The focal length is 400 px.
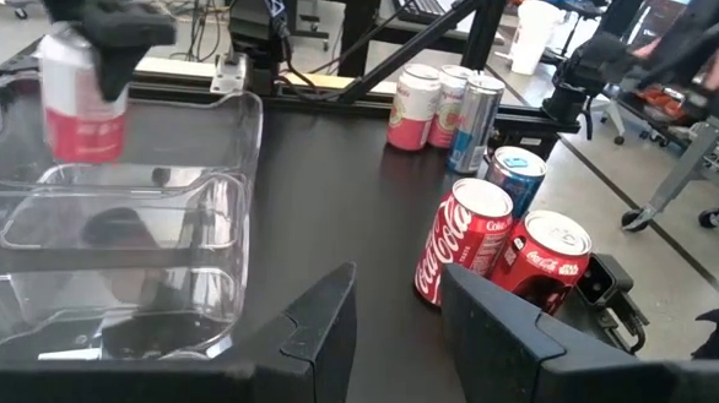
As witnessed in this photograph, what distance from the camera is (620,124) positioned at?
10.506 ft

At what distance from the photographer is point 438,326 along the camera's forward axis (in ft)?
1.249

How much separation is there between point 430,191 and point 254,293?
0.296 meters

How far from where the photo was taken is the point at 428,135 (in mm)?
674

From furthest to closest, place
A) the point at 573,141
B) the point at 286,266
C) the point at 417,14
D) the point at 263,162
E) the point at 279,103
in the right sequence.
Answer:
the point at 573,141
the point at 417,14
the point at 279,103
the point at 263,162
the point at 286,266

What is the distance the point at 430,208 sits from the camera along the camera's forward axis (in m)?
0.538

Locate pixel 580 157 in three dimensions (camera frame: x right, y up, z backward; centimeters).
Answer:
(150.9, 30.1, -266.2)

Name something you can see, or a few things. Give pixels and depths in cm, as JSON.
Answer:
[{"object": "pink can", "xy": [84, 94], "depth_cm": 35.1}]

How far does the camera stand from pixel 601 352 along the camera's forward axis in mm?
59

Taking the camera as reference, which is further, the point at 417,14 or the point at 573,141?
the point at 573,141

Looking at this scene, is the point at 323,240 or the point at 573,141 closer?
the point at 323,240

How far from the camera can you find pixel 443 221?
1.160 ft

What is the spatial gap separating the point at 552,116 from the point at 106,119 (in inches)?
31.19

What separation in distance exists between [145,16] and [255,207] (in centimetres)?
23.7

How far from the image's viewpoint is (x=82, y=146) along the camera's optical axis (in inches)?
15.04

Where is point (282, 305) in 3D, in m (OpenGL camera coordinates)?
(-0.072, -0.099, -0.376)

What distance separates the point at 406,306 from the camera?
1.295 feet

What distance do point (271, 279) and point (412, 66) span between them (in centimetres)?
41.9
